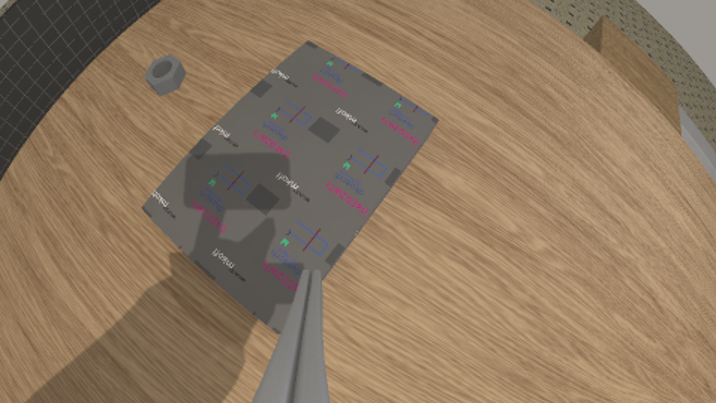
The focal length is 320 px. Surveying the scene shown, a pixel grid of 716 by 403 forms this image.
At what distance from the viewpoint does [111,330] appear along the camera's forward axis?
8.40 inches

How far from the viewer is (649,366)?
248 mm

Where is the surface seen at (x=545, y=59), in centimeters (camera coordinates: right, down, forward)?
(26.5, -20.0, 37.1)

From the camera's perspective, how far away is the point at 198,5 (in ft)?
1.114

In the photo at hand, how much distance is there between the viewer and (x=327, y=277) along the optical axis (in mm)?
253

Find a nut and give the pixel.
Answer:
(170, 80)

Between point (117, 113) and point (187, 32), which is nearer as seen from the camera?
point (117, 113)

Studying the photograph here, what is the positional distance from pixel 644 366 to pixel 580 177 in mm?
257

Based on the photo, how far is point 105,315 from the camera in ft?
0.710

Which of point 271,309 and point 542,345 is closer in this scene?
point 271,309

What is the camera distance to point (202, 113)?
0.288 metres

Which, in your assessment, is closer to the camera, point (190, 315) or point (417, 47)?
point (190, 315)

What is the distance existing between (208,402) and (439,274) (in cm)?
22.2

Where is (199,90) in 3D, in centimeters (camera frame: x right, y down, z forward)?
(-16.5, -11.6, 29.6)

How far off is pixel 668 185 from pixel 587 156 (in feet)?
0.673

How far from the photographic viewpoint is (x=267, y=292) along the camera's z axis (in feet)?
0.704

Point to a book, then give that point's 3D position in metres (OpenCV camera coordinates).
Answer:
[288,177], at (-0.053, -0.018, 0.243)

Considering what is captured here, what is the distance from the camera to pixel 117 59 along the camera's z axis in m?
0.302

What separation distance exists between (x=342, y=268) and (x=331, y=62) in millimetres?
188
